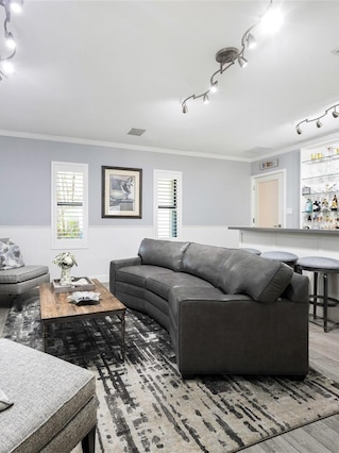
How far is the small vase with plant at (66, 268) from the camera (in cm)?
293.8
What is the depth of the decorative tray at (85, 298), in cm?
238.1
